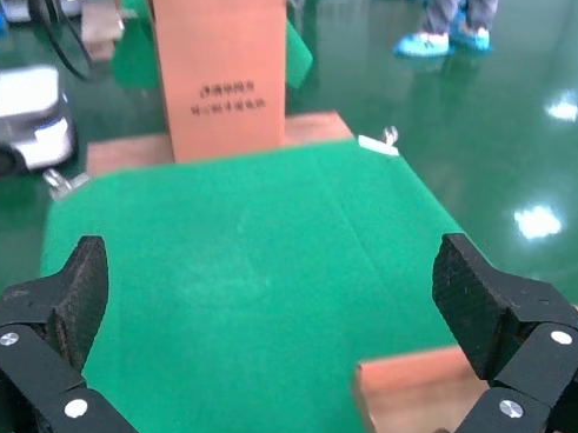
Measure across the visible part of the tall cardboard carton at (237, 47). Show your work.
Actual size ≈ 39.5 cm
Edges: (159, 56), (285, 42)
Size in pixels = √((285 − 159)² + (56 − 42)²) = 127 px
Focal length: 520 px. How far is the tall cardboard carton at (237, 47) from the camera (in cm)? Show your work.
Distance = focal length × actual size / size in pixels = 520 × 39.5 / 127 = 161.7 cm
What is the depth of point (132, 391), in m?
0.556
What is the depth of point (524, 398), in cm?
8.3
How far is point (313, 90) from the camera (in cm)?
240.3
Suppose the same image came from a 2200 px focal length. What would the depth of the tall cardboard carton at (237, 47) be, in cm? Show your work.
Distance = focal length × actual size / size in pixels = 2200 × 39.5 / 127 = 684.3 cm
